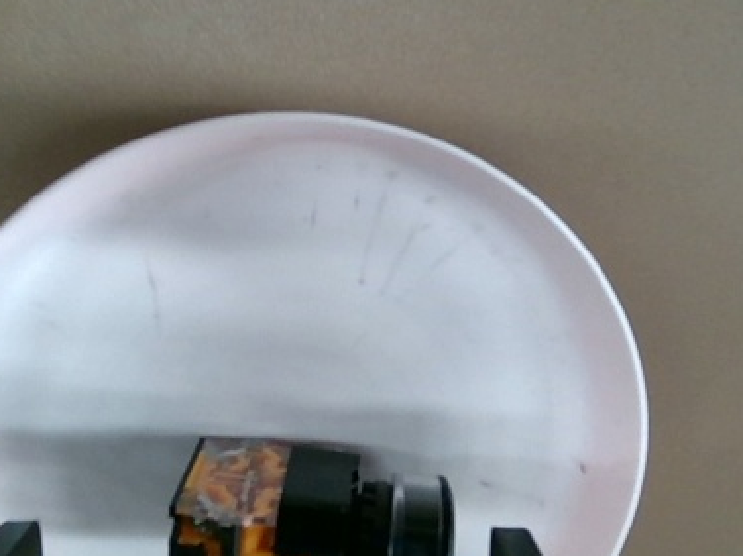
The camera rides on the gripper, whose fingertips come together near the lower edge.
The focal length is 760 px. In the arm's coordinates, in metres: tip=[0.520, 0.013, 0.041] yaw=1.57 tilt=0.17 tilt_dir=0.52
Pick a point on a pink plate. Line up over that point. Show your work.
Pink plate: at (280, 246)
Where the gripper would land: (271, 511)
Error right in the picture: about 0.005 m
Error up in the picture: about 0.056 m
Picture right, in the arm's axes = (cos(yaw), sin(yaw)) = (cos(1.57), sin(1.57)) = (0.001, 1.000)
Picture up, in the arm's axes = (-sin(yaw), cos(yaw)) = (-1.000, 0.001)
Move = error right * picture right + error up * picture up = 0.005 * (0.001, 1.000) + 0.056 * (-1.000, 0.001) = (-0.056, 0.005) m
Goal = tip + move = (0.520, 0.013) + (-0.056, 0.005) = (0.464, 0.018) m
Distance to move = sqrt((-0.056)^2 + 0.005^2) = 0.056 m
Already lined up (within 0.02 m)? 0.056 >= 0.02, so no
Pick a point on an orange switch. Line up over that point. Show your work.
Orange switch: at (303, 529)
Where the gripper would land: (271, 511)
Error right in the picture: about 0.007 m
Error up in the picture: about -0.004 m
Picture right, in the arm's axes = (cos(yaw), sin(yaw)) = (cos(1.57), sin(1.57)) = (0.001, 1.000)
Picture up, in the arm's axes = (-sin(yaw), cos(yaw)) = (-1.000, 0.001)
Move = error right * picture right + error up * picture up = 0.007 * (0.001, 1.000) + (-0.004) * (-1.000, 0.001) = (0.004, 0.007) m
Goal = tip + move = (0.520, 0.013) + (0.004, 0.007) = (0.524, 0.020) m
Distance to move = sqrt(0.004^2 + 0.007^2) = 0.008 m
Already lined up (within 0.02 m)? 0.008 < 0.02, so yes
